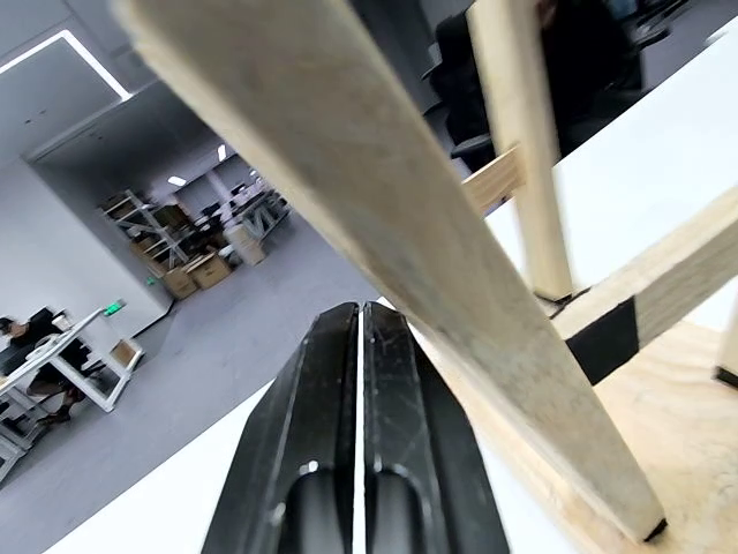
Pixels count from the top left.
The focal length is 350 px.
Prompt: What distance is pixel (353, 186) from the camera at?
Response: Depth: 5.6 cm.

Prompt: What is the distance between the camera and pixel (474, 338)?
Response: Looks like 7.3 cm.

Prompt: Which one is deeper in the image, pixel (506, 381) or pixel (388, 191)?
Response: Farther: pixel (506, 381)

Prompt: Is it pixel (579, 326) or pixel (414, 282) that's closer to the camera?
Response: Pixel (414, 282) is closest.

